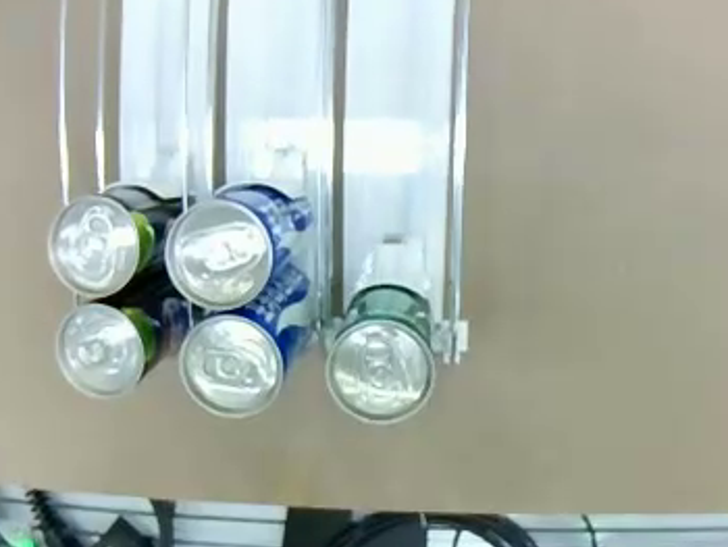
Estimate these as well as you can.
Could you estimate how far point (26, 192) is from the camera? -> 499 mm
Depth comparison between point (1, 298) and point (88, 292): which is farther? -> Point (1, 298)
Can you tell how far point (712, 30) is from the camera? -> 440 mm
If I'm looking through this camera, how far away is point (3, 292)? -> 515 mm
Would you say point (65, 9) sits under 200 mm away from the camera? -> No
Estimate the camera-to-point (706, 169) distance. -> 457 mm
